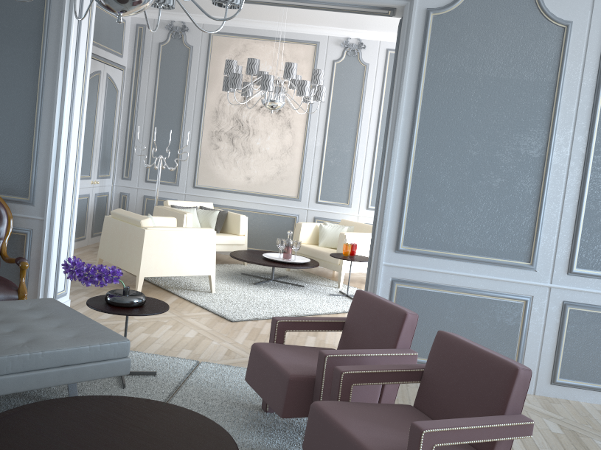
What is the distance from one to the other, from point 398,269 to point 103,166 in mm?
4567

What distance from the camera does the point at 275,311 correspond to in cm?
518

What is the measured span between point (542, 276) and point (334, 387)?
6.31ft

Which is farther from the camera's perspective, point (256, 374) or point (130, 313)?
point (130, 313)

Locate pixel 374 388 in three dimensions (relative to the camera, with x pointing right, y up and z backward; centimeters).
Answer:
(31, -70, -282)

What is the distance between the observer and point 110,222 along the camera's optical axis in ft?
18.3

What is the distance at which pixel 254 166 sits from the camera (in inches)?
301

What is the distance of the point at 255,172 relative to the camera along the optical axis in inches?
301

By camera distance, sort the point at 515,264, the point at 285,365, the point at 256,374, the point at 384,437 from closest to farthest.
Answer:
the point at 384,437
the point at 285,365
the point at 256,374
the point at 515,264

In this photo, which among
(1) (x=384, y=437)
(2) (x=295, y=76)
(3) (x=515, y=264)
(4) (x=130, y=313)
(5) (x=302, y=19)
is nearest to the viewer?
(1) (x=384, y=437)

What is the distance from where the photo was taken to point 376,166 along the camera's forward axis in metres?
7.51

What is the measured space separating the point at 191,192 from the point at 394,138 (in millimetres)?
4273

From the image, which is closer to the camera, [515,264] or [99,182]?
[515,264]

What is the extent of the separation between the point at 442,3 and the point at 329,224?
143 inches

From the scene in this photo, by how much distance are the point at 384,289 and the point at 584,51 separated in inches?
70.2

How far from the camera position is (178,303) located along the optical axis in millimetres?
5113

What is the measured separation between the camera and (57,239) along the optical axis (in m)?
4.18

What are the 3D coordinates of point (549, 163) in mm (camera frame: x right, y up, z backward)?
(1433, 358, -3793)

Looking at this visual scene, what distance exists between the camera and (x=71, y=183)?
428 cm

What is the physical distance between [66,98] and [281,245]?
107 inches

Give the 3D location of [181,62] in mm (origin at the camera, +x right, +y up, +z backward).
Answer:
(-1402, 1912, -7604)

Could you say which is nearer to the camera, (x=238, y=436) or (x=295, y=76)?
(x=238, y=436)

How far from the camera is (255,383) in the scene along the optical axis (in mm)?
2925
